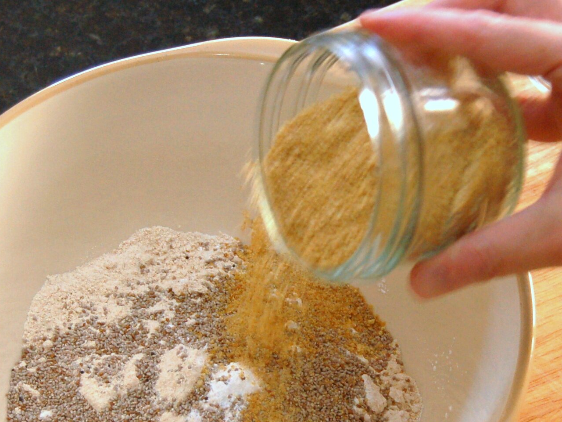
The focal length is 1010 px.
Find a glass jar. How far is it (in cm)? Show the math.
Location: (408, 149)
Opposite edges: (260, 135), (523, 165)
Size in the image = sqrt((523 - 260)**2 + (165 - 135)**2) = 265 px
Actual size ~ 8.3 cm
Distance = focal length * actual size / size in the image = 1010 * 8.3 / 265 = 31.6 cm
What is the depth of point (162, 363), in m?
0.44
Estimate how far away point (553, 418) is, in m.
0.38
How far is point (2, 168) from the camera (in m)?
0.42
